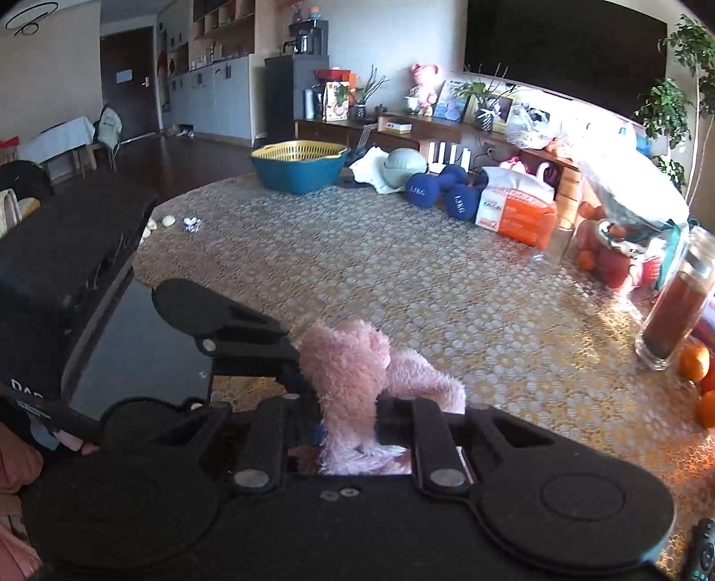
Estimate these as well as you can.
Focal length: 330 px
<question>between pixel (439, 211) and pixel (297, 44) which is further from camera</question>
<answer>Pixel (297, 44)</answer>
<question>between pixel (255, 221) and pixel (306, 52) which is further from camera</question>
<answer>Pixel (306, 52)</answer>
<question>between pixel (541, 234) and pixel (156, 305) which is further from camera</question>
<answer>Pixel (541, 234)</answer>
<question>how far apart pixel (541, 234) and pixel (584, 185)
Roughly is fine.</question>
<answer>Around 14 cm</answer>
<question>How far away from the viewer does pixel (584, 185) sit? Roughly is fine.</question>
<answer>Around 42 cm</answer>
